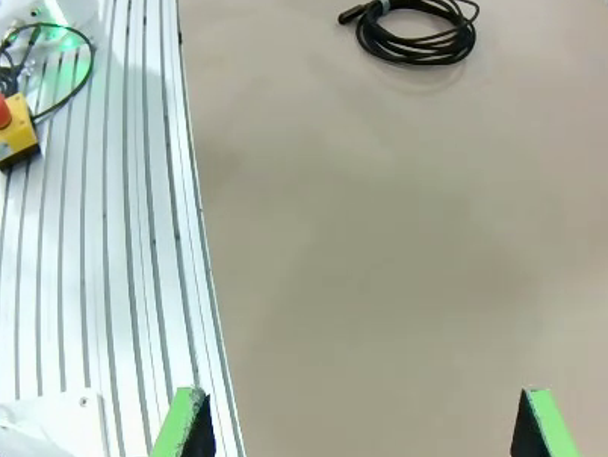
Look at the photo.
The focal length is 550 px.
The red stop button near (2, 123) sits 26 inches from the camera.
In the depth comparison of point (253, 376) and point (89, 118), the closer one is point (253, 376).
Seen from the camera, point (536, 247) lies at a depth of 18 inches.
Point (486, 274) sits 17 inches from the camera.
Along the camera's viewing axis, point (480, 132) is 21 inches out.
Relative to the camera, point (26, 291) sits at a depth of 24 inches.
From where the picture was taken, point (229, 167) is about 20 inches away.
